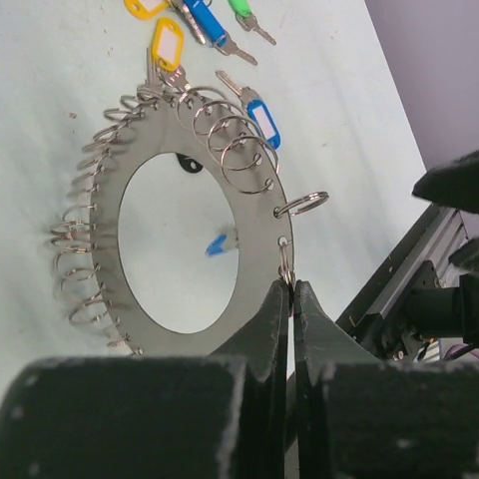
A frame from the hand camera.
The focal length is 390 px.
Going by the photo, to move the blue-tagged key at <250, 100> to where the yellow-tagged key at <167, 45> is, would you go right or left?
left
In the direction the gripper is pointing, would moving 20 inches take the fingertips beyond the blue-tagged key at <250, 100>? (yes/no)
yes
Would the fingertips stop short of the yellow-tagged key at <167, 45> with the gripper advancing 5.2 inches? (yes/no)
yes
